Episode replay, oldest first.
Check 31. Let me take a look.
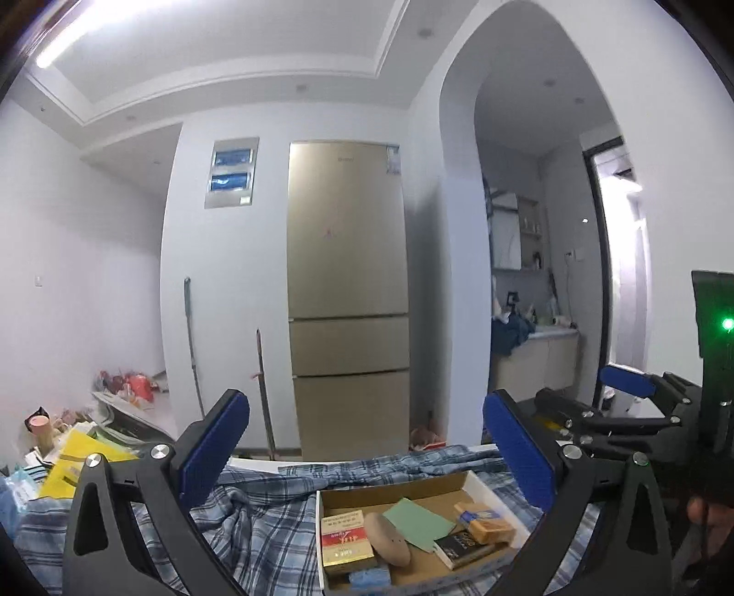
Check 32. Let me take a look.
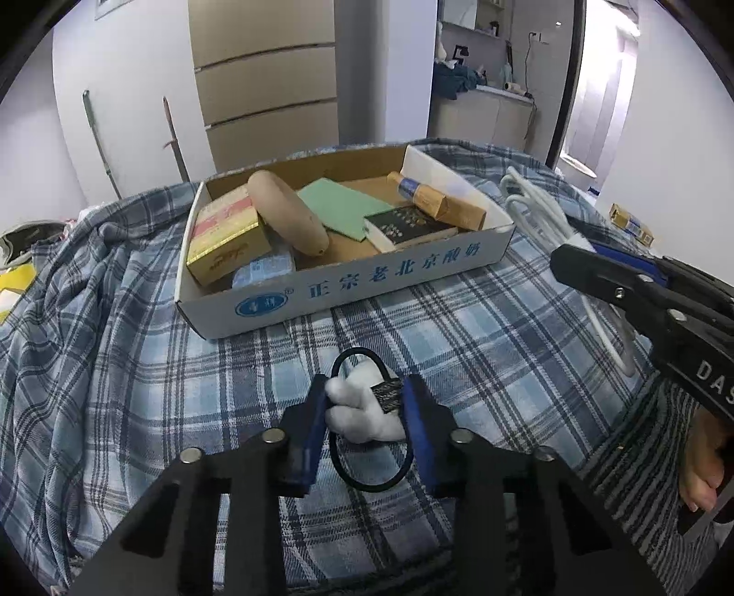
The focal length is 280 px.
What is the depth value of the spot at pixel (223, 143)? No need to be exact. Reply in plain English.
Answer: I'd estimate 3 ft.
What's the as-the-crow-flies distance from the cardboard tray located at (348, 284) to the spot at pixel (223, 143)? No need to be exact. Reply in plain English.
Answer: Best guess: 3 ft.
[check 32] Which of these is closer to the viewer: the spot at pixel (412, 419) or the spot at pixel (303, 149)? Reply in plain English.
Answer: The spot at pixel (412, 419) sits closer.
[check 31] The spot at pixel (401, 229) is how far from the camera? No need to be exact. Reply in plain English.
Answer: It's roughly 4 ft from the lens.
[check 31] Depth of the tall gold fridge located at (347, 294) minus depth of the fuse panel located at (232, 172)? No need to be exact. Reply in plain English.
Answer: I'd say -1 ft.
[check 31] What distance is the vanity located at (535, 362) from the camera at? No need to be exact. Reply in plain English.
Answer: The camera is 5 ft from the vanity located at (535, 362).
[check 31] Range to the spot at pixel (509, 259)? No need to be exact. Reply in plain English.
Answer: I'd estimate 6 ft.
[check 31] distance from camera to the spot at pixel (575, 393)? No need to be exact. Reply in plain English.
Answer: The depth is 5 ft.
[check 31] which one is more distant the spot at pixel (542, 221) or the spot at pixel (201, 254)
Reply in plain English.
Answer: The spot at pixel (542, 221) is farther.
